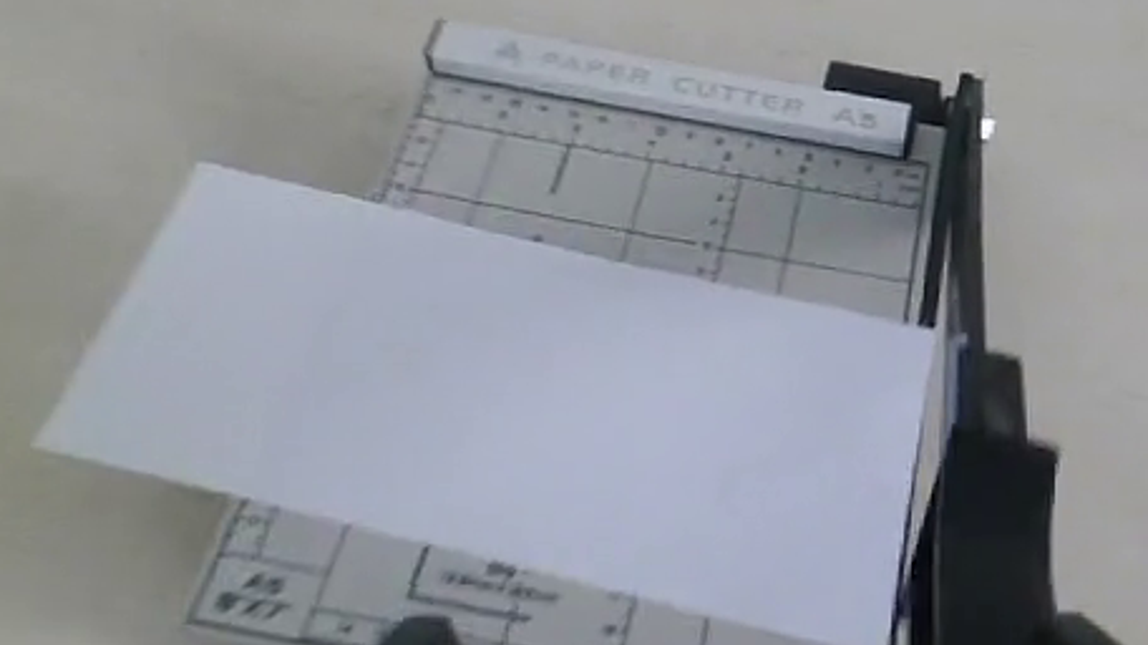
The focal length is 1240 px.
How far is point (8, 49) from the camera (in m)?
0.48
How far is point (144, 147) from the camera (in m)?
0.46
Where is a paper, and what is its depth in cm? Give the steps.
Pixel: (504, 399)
Edges: (118, 297), (907, 496)
Apparent size = √((907 − 118)² + (496 − 297)²) = 814 px
Real size ≈ 24.3 cm
Distance = focal length × real size / apparent size = 1240 × 24.3 / 814 = 37.0 cm
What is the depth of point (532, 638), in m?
0.32
